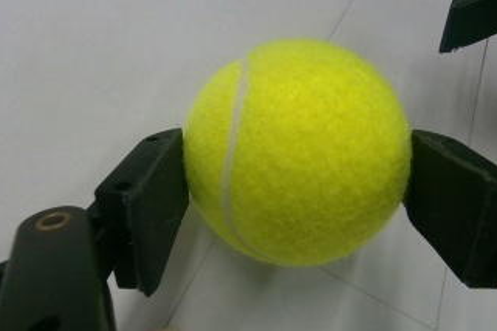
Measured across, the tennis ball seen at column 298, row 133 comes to 6.3 centimeters.
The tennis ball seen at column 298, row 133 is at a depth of 8.0 centimeters.
